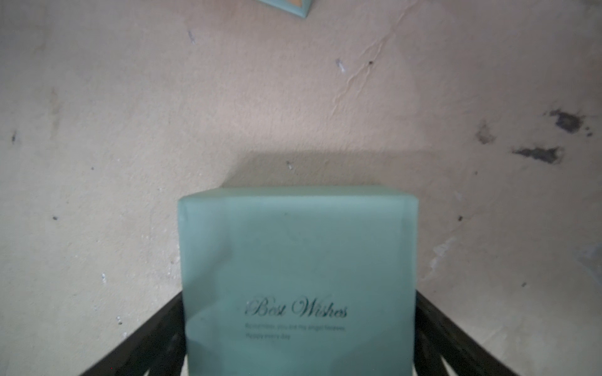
Input: In three-dimensional space, how far apart are the spot at (520, 126) and the spot at (79, 249)? A rough figure will do.
Output: 25 cm.
Input: In three-dimensional space, how far apart are the spot at (546, 125) and the spot at (499, 302)? A rough figure will do.
Output: 9 cm.
Input: In three-dimensional space, how far apart are the spot at (473, 221) and the spot at (317, 129)? A rough figure will do.
Output: 9 cm.
Input: Report the depth value at the spot at (473, 221). A rough figure will do.
Output: 11 cm.
Input: Quick one: depth of the spot at (541, 90)? A rough figure will do.
Output: 10 cm.
Input: For this image, determine the depth of the spot at (317, 129). A rough figure will do.
Output: 11 cm.
